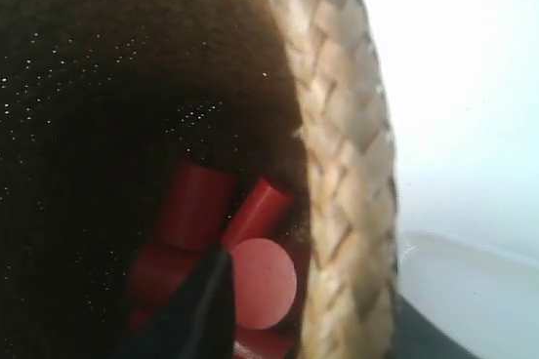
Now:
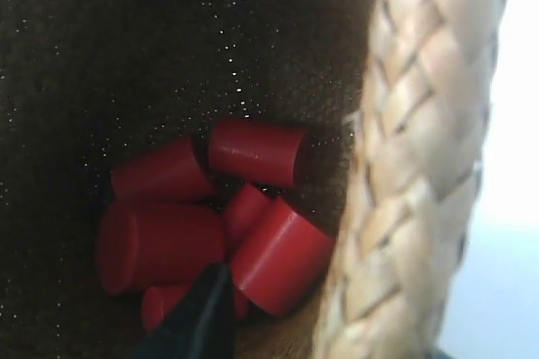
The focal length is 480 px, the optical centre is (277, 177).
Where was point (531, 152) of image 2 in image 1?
[449, 306]
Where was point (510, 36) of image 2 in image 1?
[415, 154]
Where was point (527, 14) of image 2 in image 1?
[432, 119]
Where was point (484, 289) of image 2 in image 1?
out of view
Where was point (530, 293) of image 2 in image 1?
out of view
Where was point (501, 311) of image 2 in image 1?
out of view
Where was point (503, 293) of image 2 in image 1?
out of view
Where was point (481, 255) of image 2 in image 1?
out of view
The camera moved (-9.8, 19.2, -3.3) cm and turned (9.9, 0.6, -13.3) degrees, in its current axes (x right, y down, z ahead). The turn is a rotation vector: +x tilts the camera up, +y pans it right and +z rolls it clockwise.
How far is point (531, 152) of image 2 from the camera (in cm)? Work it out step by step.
Match in image 1: (449, 306)
Lens distortion: small
With the camera's turn undone = (449, 306) rotated by (-9.9, -0.6, 13.3) degrees = (409, 438)
Disparity in y = 438 − 152 = 286 px
Pixels from centre = 438 − 177 = 261 px
Depth = (focal length × move down − pixels from centre × move ahead) / disparity = (480 × 19.2 − 261 × (-3.3)) / 286 = (9216 − (-861.3)) / 286 = 10077.3 / 286 = 35.2 cm
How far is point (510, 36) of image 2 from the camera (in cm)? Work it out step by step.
Match in image 1: (415, 154)
Lens distortion: small
With the camera's turn undone = (415, 154) rotated by (-9.9, -0.6, 13.3) degrees = (403, 269)
Disparity in y = 269 − 36 = 233 px
Pixels from centre = 269 − 177 = 92 px
Depth = (focal length × move down − pixels from centre × move ahead) / disparity = (480 × 19.2 − 92 × (-3.3)) / 233 = (9216 − (-303.6)) / 233 = 9519.6 / 233 = 40.9 cm
